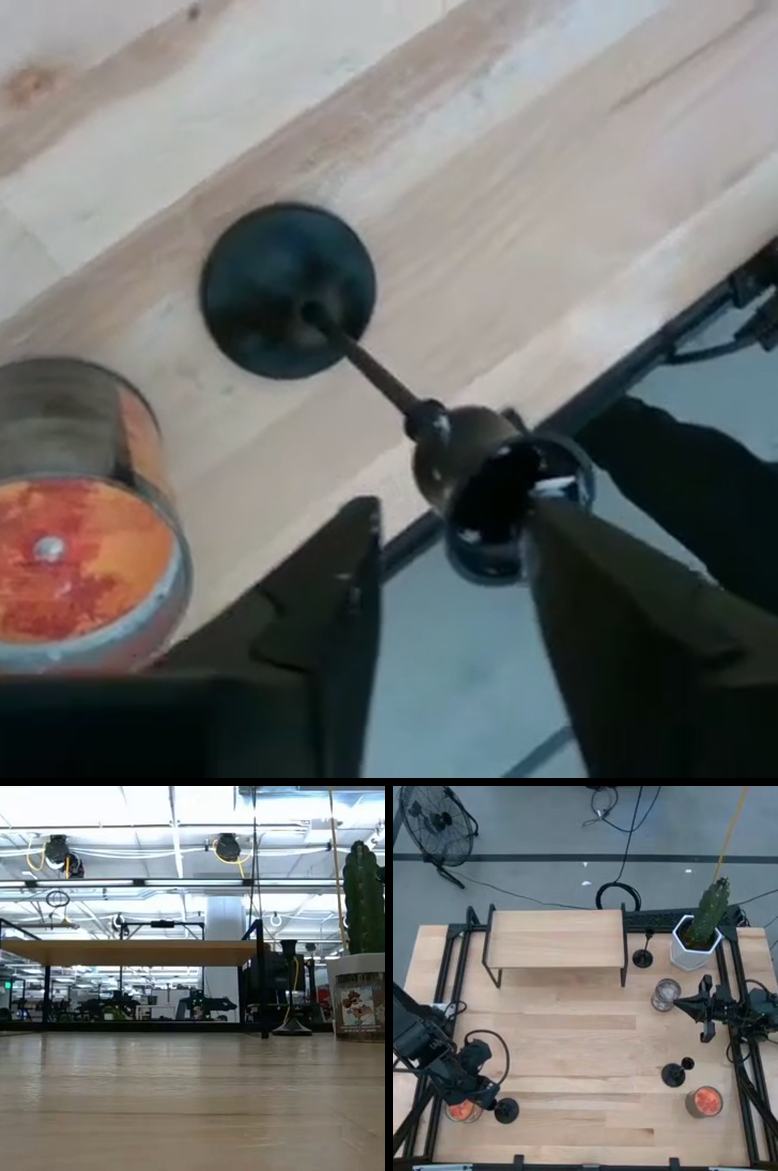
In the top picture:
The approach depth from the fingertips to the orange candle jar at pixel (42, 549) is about 79 millimetres.
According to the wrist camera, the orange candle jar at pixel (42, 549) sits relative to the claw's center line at 56 millimetres down.
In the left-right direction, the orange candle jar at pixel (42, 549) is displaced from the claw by 110 millimetres left.
